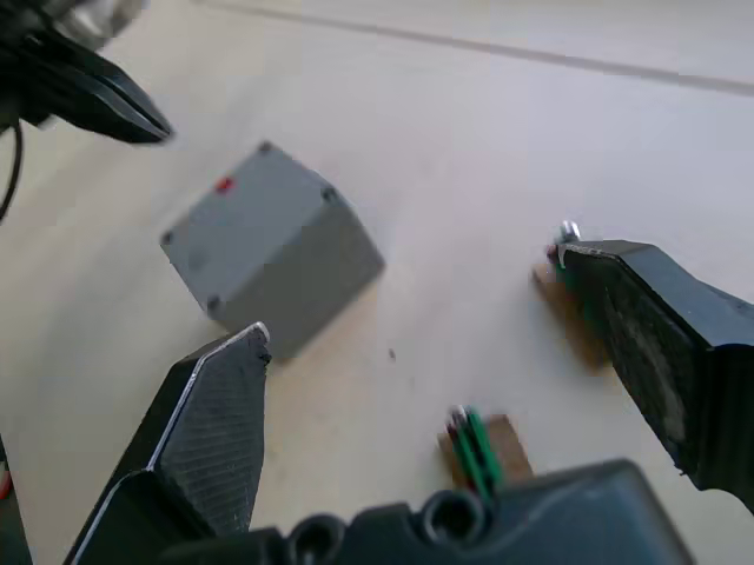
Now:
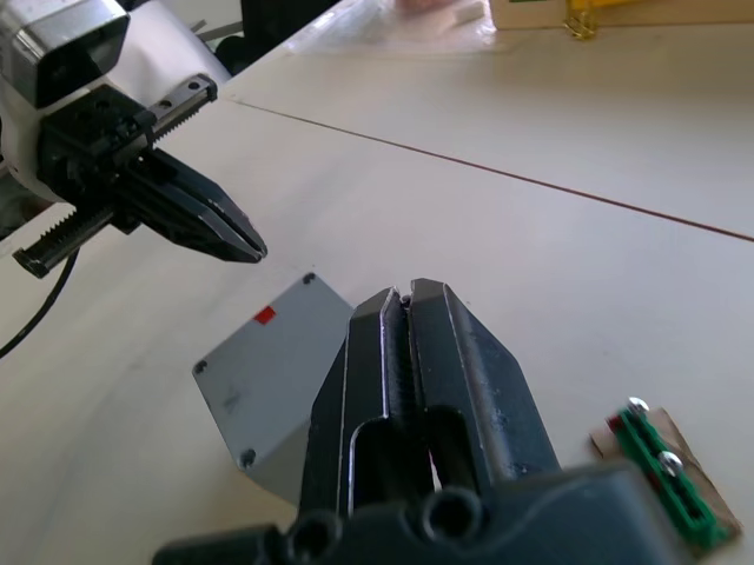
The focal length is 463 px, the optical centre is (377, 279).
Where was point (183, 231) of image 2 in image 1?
moved
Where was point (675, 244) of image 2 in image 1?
[698, 105]
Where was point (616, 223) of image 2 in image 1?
[639, 88]
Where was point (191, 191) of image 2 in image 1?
moved
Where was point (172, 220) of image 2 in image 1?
moved
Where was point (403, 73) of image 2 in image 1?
out of view
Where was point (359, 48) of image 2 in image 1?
out of view
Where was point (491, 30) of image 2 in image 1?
out of view
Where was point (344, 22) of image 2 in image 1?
out of view
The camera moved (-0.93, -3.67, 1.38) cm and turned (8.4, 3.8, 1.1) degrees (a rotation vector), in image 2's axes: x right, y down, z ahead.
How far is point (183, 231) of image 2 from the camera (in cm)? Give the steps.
Same point in image 1: it moved, so can't triangulate
Estimated depth ~ 21.1 cm
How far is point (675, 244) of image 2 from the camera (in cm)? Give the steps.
Same point in image 1: (698, 105)
Lens distortion: small
Corrected for the turn = (698, 105) rotated by (-8.4, -3.8, -1.1) degrees = (640, 179)
Parallax in y = 179 - 244 = -65 px
Pixels from centre = 179 - 279 = -100 px
Depth = (focal length * move down - pixels from centre * move ahead) / parallax = (463 * (-3.67) - (-100) * 1.38) / (-65) = (-1699.21 - (-138)) / (-65) = -1561.21 / (-65) = 24.0 cm
